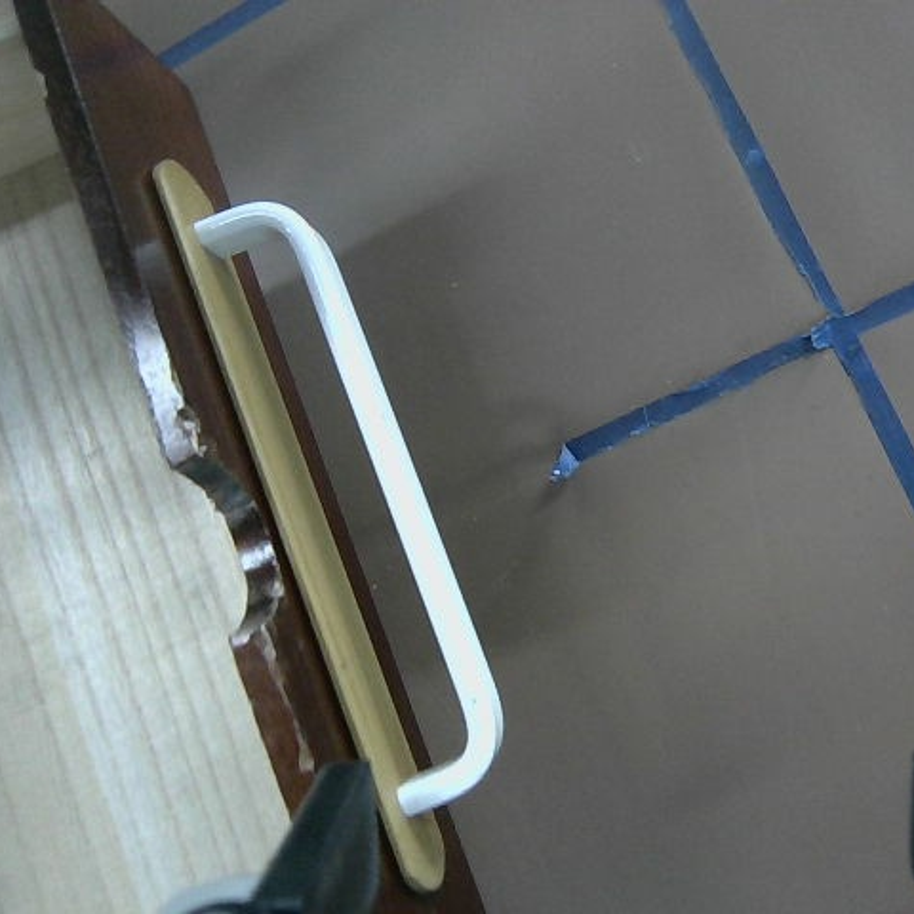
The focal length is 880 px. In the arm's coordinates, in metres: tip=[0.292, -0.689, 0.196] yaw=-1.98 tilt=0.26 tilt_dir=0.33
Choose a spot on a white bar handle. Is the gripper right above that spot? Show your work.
White bar handle: pixel (235, 229)
Where the gripper would land: (690, 648)
Offset right in the image ≈ -0.113 m
Offset up in the image ≈ 0.131 m
Image right, in the arm's axes = (cos(yaw), sin(yaw)) = (cos(-1.98), sin(-1.98)) = (-0.398, -0.917)
Image up, in the arm's axes = (-sin(yaw), cos(yaw)) = (0.917, -0.398)
Move = offset right · image right + offset up · image up = -0.113 · (-0.398, -0.917) + 0.131 · (0.917, -0.398) = (0.165, 0.051) m
Target = tip + move = (0.292, -0.689) + (0.165, 0.051) = (0.457, -0.638) m
Distance to move = √(0.165² + 0.051²) = 0.173 m
Lined up (within 0.02 m)? 0.173 ≥ 0.02, so no
